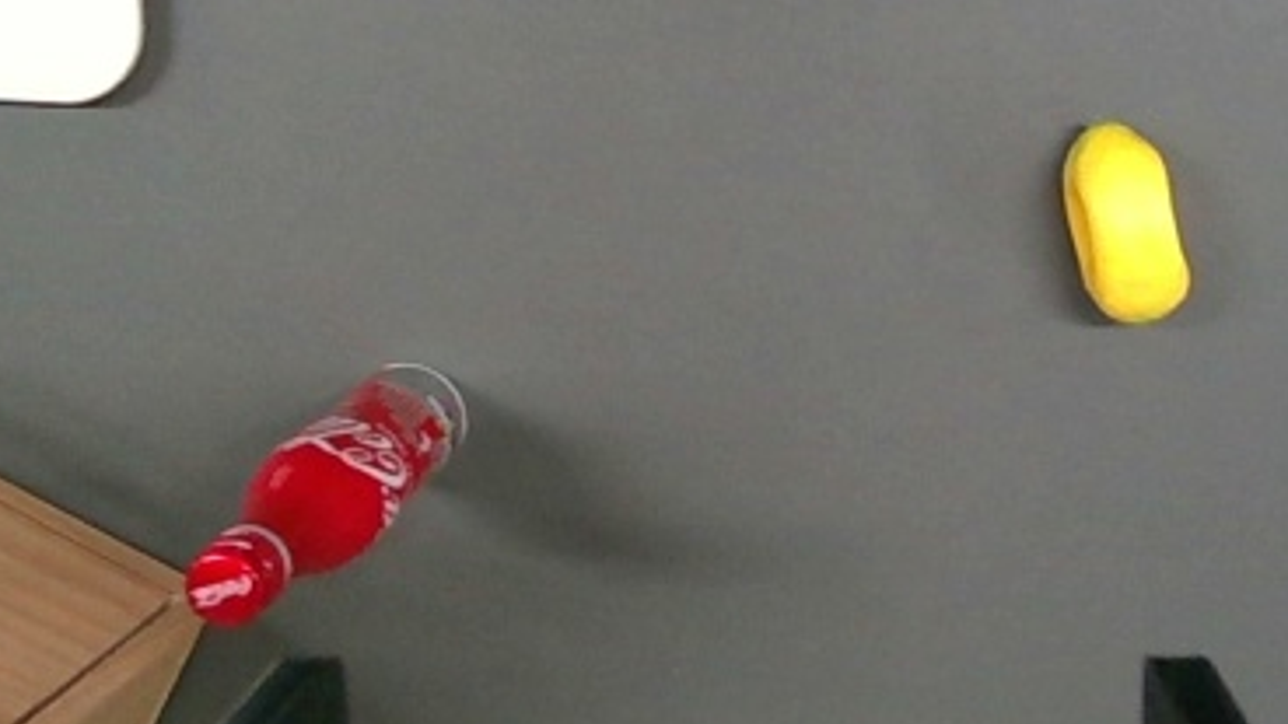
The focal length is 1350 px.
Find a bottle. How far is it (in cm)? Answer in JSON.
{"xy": [327, 491], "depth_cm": 50.3}
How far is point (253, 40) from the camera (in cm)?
59.2
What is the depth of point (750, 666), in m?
0.641
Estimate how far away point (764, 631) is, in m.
0.638
